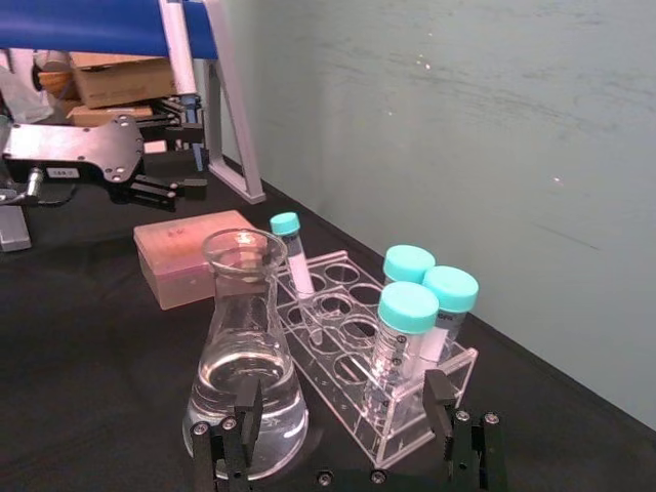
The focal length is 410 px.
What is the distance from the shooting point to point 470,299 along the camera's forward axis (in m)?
0.25

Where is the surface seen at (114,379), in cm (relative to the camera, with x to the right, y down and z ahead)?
(-16.6, 10.4, 31.4)

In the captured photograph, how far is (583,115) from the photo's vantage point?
61.8cm

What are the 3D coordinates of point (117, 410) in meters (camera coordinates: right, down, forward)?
(-0.152, 0.119, 0.291)

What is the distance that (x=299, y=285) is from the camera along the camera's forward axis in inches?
13.07

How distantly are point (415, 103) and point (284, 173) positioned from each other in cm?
60.8

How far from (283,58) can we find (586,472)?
1206 mm

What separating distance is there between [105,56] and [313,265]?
62.80 inches

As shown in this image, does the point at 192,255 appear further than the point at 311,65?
No

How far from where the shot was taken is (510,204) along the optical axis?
0.75m

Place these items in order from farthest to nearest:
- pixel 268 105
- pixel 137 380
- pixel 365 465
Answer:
pixel 268 105 → pixel 137 380 → pixel 365 465

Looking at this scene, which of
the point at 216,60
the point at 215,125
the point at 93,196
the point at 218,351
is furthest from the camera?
the point at 215,125

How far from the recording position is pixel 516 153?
2.357 ft

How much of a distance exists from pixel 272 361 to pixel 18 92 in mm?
1248

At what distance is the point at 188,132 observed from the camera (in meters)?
0.38

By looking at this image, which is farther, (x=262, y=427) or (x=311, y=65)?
(x=311, y=65)

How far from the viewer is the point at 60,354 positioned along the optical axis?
1.087 feet

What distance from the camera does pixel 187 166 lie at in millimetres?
743

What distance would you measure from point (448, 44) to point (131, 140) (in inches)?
25.99

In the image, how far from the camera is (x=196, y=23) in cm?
51.7

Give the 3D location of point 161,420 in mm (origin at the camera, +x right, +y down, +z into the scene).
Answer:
(-118, 124, 287)

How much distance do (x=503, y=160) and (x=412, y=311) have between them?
0.62 metres
